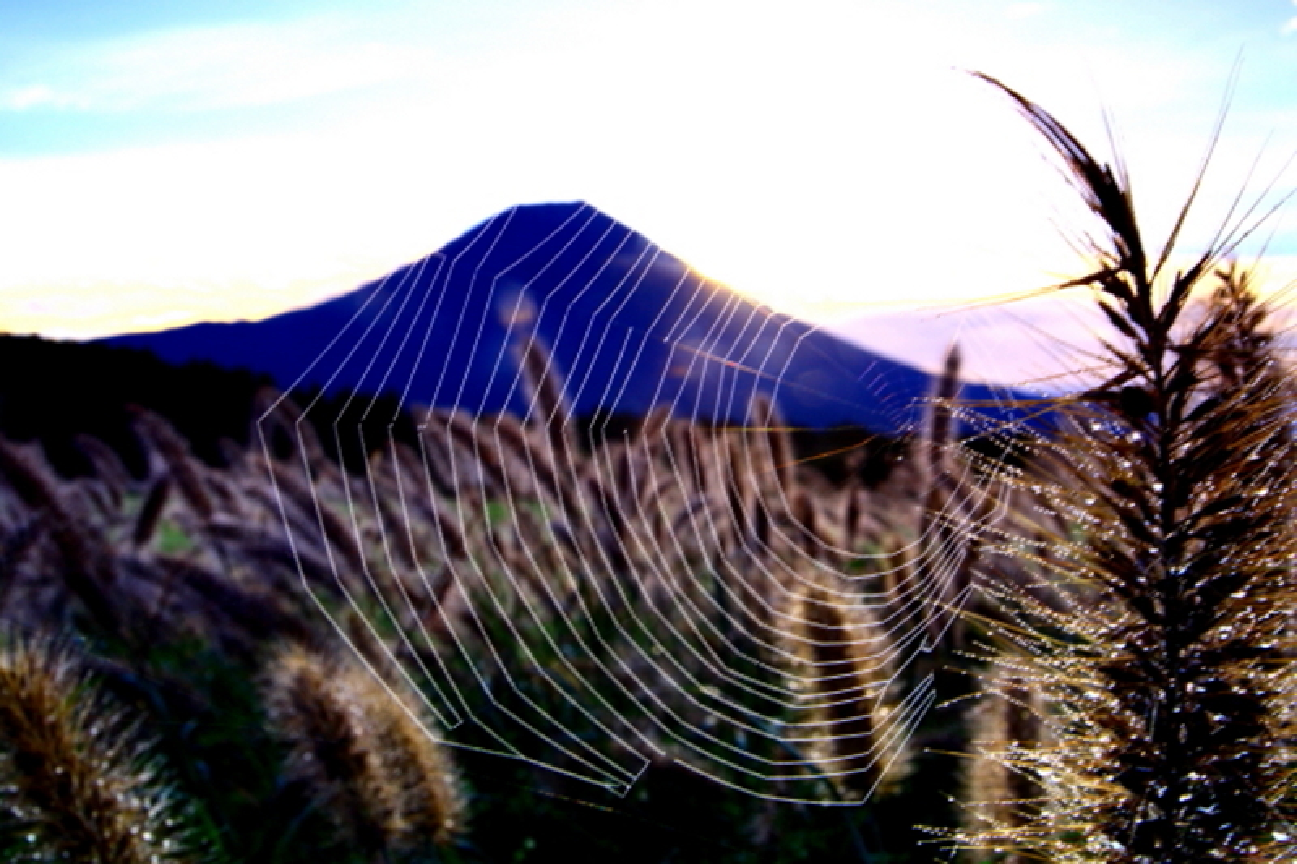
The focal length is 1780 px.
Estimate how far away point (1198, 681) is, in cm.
56.2
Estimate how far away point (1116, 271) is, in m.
0.522
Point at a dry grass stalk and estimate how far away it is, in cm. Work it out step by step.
Location: (843, 689)
Edge pixels: (813, 576), (871, 791)
Apparent size = sqrt((871 - 813)**2 + (791 - 576)**2) = 223 px
Physical size ~ 11.4 cm
Depth = focal length * physical size / apparent size = 1780 * 11.4 / 223 = 91.0 cm
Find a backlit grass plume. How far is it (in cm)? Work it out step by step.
Location: (362, 754)
Edge pixels: (276, 657), (441, 843)
Apparent size = sqrt((441 - 276)**2 + (843 - 657)**2) = 249 px
Physical size ~ 13.7 cm
Depth = focal length * physical size / apparent size = 1780 * 13.7 / 249 = 97.9 cm
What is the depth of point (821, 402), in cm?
66.7
